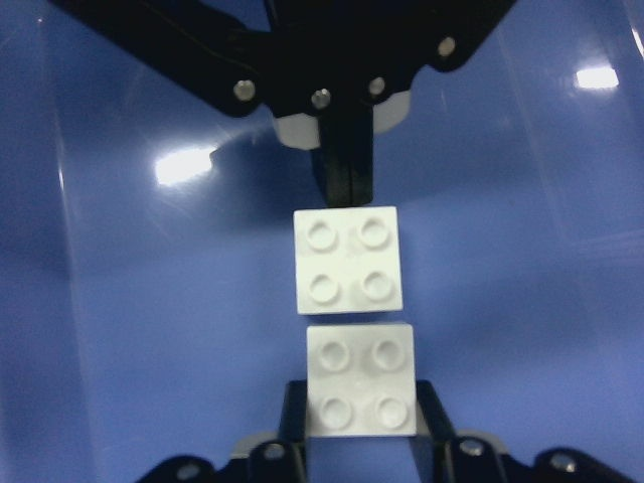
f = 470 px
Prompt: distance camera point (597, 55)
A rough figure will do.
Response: approx. 17 cm

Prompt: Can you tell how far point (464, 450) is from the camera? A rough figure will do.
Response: approx. 11 cm

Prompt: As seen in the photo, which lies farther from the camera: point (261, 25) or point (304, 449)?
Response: point (261, 25)

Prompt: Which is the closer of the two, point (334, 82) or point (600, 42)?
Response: point (334, 82)

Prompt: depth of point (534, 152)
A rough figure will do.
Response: approx. 16 cm

